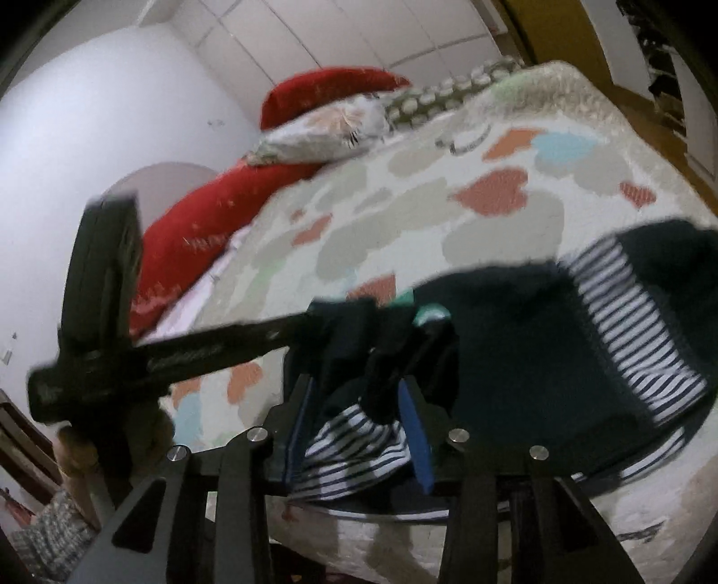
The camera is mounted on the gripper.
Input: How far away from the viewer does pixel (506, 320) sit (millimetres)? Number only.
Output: 147
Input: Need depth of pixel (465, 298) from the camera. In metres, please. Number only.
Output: 0.17
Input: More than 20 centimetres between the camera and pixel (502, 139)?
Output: yes
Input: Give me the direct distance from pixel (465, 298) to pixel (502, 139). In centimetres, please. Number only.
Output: 31
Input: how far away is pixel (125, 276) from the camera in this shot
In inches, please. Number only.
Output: 4
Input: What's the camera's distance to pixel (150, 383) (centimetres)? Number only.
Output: 9
